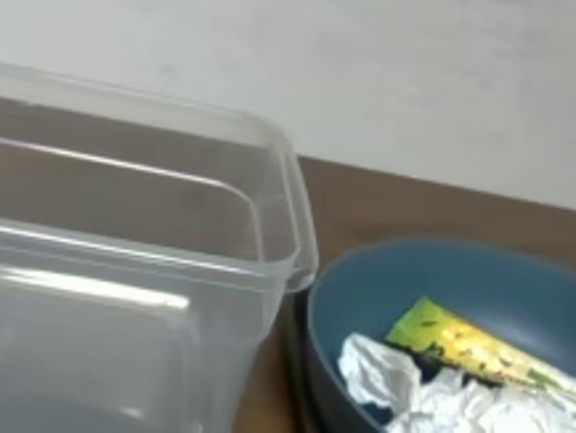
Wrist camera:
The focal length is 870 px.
Given the spot at pixel 351,346 and the spot at pixel 118,351, the farther one from the lens is the spot at pixel 351,346.
Judging by eye, the spot at pixel 288,328 is 0.42 m from the camera.
Depth comparison of the spot at pixel 192,261 and the spot at pixel 513,128: the farther is the spot at pixel 513,128.
The camera sees the spot at pixel 476,410 at a depth of 0.36 m.
Relative to the camera, the spot at pixel 280,402 sits at a depth of 0.38 m.
